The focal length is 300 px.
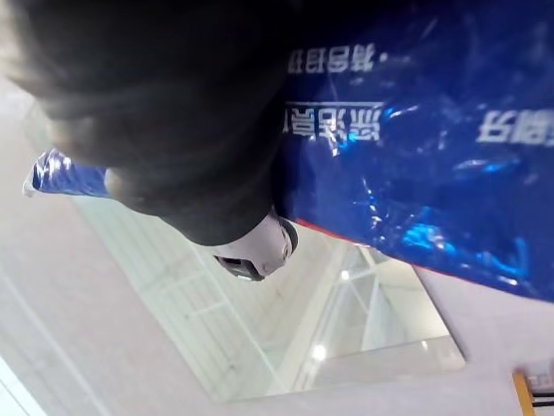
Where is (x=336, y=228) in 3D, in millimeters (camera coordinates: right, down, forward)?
(14, 5, 68)

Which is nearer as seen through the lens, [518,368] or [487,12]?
[487,12]

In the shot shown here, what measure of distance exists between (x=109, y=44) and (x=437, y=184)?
0.053 metres

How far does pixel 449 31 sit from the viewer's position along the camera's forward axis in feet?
0.141

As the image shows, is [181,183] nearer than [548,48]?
No

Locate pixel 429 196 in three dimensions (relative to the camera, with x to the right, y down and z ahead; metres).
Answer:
(0.027, -0.002, 0.052)

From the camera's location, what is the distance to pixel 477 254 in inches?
1.98

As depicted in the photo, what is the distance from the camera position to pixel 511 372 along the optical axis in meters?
0.423

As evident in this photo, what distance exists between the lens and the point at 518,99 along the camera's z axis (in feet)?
0.163

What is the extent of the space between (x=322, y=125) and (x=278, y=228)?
2.9 cm

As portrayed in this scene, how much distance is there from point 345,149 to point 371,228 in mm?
17

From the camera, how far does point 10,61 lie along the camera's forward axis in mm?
43

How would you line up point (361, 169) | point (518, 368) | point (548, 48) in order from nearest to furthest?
1. point (548, 48)
2. point (361, 169)
3. point (518, 368)

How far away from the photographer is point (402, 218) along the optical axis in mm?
57

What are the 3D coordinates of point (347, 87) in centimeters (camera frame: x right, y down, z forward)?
(1.3, -2.2, 5.4)

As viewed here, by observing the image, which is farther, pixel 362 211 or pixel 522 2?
pixel 362 211

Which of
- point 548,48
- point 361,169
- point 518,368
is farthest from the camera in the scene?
point 518,368

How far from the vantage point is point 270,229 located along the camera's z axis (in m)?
0.077

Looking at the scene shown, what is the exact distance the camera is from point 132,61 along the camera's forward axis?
0.134 feet

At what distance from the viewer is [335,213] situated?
0.217 feet

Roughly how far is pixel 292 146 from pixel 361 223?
0.023 m

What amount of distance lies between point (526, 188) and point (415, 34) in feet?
0.091
